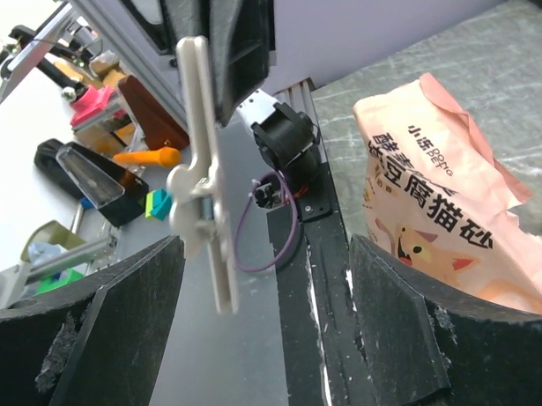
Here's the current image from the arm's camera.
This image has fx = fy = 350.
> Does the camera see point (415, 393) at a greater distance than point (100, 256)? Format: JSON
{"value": false}
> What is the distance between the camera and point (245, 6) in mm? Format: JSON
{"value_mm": 202}
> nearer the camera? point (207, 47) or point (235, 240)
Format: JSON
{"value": "point (207, 47)"}
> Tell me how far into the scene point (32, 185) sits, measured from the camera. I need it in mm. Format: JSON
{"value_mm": 2388}
